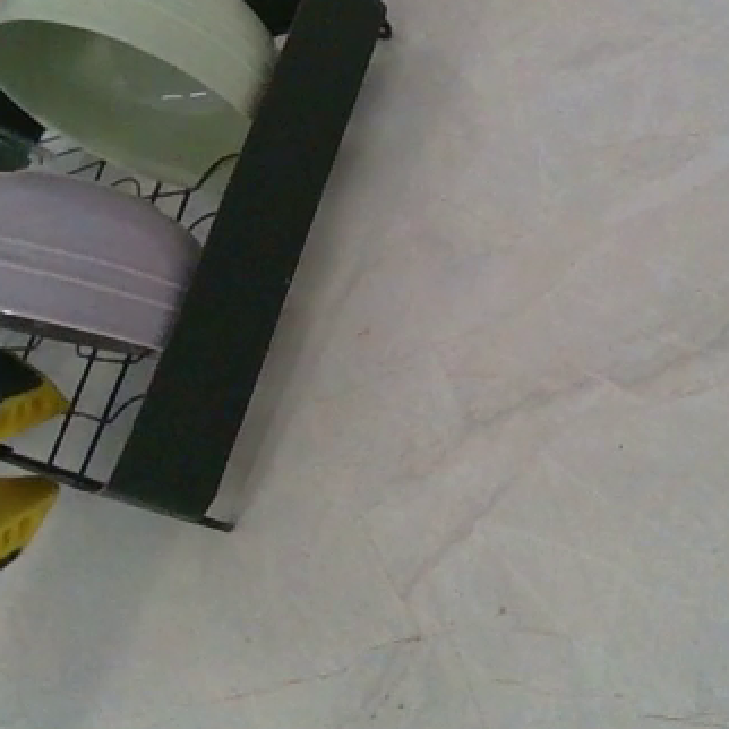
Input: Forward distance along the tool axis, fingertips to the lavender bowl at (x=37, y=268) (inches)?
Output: Close to 10.1 in.
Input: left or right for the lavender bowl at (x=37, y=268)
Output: Left, that's it.
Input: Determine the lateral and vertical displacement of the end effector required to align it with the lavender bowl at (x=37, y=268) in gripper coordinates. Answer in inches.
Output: It's 5.4 in to the left and 2.6 in down.
